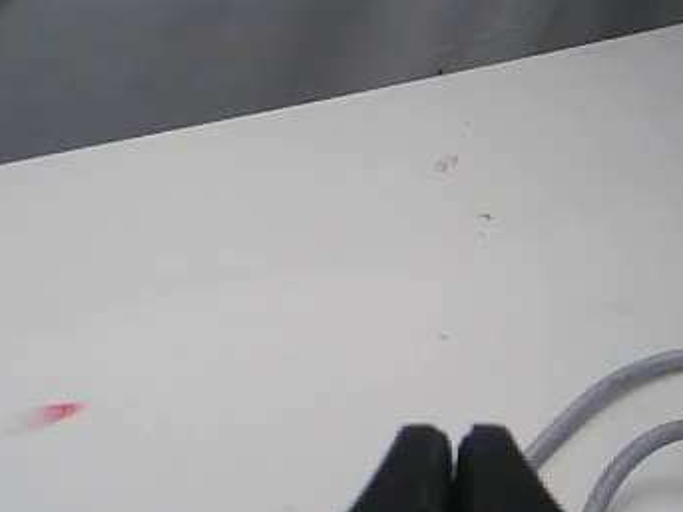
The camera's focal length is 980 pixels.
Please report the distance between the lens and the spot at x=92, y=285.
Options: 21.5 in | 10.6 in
21.5 in

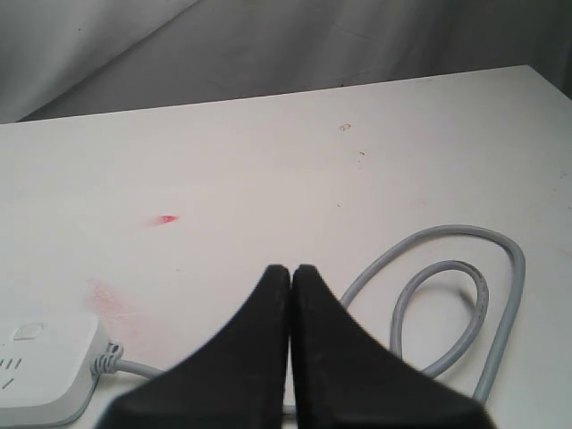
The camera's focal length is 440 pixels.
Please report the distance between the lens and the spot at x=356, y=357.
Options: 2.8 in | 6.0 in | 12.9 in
2.8 in

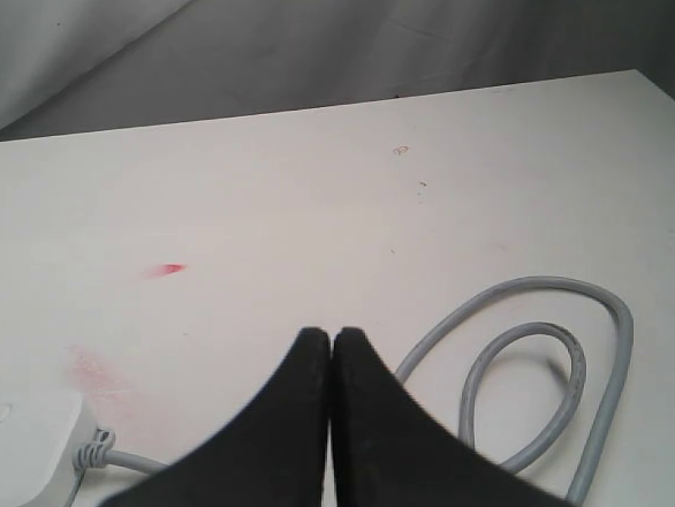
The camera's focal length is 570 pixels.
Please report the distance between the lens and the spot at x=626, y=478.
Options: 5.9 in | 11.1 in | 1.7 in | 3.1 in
11.1 in

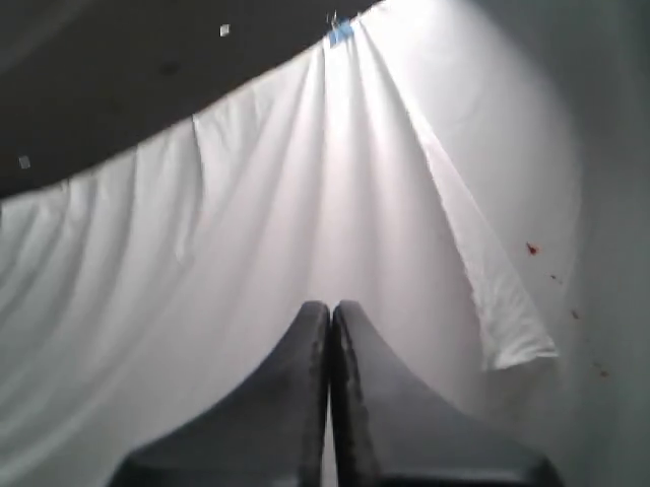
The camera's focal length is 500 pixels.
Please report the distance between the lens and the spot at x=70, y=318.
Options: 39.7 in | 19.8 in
39.7 in

